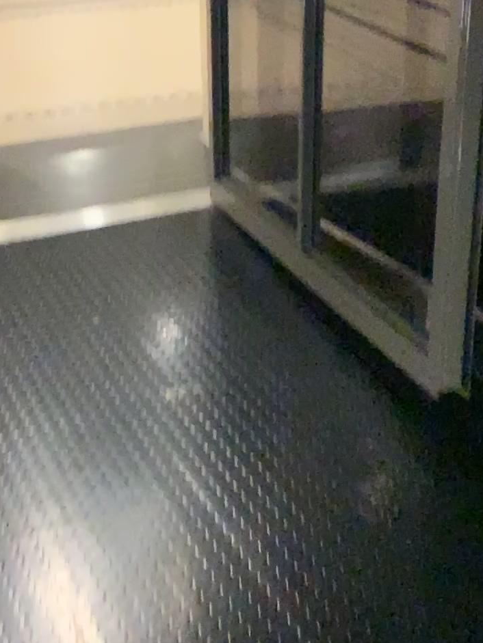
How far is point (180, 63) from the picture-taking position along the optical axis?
4.59m

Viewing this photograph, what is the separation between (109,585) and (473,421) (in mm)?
863

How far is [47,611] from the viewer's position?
5.86 feet

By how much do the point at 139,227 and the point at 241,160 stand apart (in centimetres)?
38

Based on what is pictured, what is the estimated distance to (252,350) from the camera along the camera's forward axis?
2556 mm

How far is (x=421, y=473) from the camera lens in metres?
2.14

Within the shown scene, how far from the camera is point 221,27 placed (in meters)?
3.13

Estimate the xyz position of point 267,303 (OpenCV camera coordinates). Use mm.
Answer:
(66, -45, 2760)

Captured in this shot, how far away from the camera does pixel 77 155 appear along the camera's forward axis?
3.73m

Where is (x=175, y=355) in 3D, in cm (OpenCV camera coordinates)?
(-15, 8, 254)

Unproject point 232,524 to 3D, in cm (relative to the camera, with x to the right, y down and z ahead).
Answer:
(-2, 37, 200)

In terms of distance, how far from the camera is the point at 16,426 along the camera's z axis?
2257mm

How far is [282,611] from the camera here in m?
1.82

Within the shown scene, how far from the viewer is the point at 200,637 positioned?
1747 millimetres
